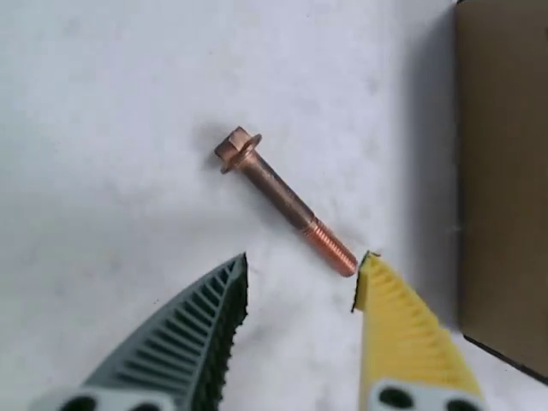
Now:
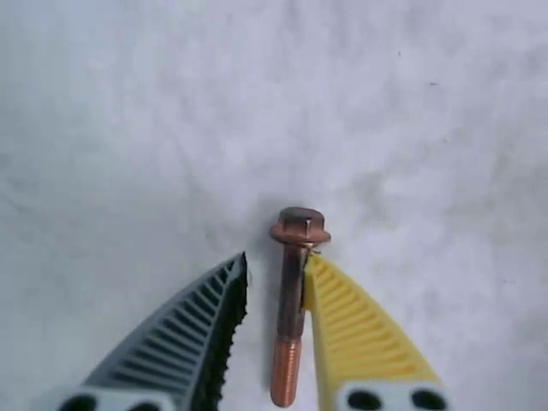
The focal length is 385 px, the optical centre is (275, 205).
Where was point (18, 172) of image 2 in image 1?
out of view
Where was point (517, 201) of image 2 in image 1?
out of view
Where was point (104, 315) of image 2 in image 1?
out of view
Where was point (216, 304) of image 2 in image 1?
on the gripper
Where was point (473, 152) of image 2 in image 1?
out of view
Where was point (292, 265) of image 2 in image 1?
moved
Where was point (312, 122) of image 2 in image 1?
out of view
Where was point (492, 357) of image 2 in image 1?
out of view
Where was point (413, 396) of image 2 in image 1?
on the gripper
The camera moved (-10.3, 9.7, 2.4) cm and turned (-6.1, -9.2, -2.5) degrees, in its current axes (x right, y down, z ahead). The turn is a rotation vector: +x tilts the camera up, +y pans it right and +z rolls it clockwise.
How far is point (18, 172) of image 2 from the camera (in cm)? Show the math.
In image 1: out of view, so can't triangulate
Estimated depth ≈ 13.9 cm
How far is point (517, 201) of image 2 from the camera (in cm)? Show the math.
In image 1: out of view, so can't triangulate
Estimated depth ≈ 14.5 cm
